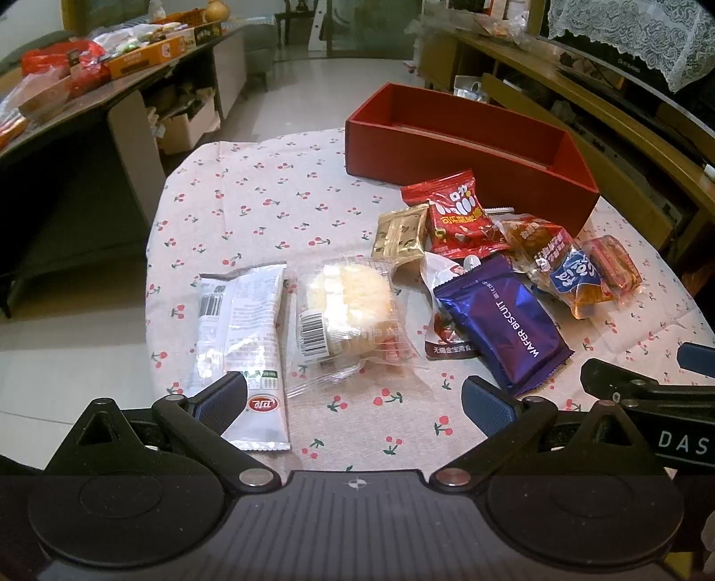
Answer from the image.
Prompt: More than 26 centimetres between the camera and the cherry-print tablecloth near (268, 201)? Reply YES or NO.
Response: YES

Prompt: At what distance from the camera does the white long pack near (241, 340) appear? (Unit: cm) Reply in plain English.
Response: Measured from the camera, the white long pack near (241, 340) is 20.5 centimetres away.

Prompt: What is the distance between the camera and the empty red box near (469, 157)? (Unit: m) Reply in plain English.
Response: From the viewpoint of this photo, the empty red box near (469, 157) is 0.301 metres away.

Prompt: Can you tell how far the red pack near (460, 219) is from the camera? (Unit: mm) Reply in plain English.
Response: The red pack near (460, 219) lies at roughly 284 millimetres from the camera.

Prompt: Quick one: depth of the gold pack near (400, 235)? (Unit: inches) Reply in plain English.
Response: Relative to the camera, the gold pack near (400, 235) sits at a depth of 10.7 inches.

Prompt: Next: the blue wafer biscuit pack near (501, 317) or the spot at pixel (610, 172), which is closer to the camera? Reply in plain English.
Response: The nearer to the camera, of the blue wafer biscuit pack near (501, 317) and the spot at pixel (610, 172), is the blue wafer biscuit pack near (501, 317).

